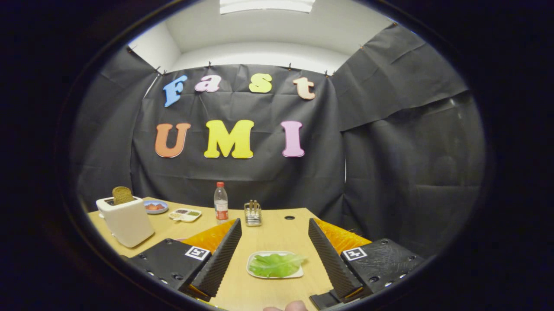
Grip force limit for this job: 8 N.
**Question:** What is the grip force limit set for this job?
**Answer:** 8 N

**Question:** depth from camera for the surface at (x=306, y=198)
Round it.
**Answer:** 101 centimeters.

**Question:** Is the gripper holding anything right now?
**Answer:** No, the jaws are open and nothing is held between them.

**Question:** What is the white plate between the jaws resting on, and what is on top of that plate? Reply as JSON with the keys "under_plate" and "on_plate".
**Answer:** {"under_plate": "wooden table", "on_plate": "green leafy item"}

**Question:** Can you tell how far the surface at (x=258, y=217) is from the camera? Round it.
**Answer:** 57 centimeters.

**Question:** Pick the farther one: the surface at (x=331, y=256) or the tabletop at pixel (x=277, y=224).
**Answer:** The tabletop at pixel (x=277, y=224).

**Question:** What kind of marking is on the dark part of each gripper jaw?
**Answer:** a black and white square tag

